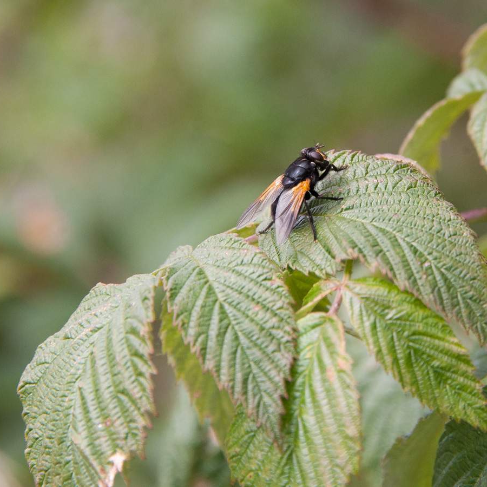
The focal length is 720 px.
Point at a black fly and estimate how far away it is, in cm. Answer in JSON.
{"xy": [292, 193], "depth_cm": 9.6}
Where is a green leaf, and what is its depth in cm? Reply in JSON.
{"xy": [406, 241], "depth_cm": 8.1}
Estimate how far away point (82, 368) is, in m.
0.08
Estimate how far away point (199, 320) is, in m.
0.08
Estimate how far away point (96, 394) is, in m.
0.08
